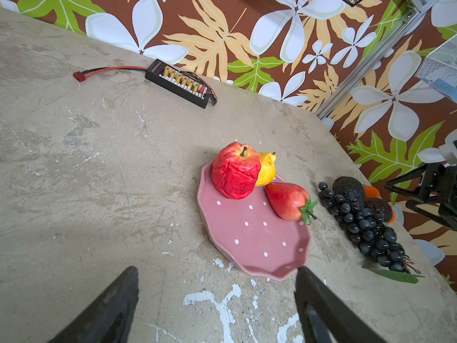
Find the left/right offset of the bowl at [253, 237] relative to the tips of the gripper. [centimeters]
5.1 centimeters to the right
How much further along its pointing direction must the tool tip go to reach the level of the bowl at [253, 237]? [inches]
5.6 inches
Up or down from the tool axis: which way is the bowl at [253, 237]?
down
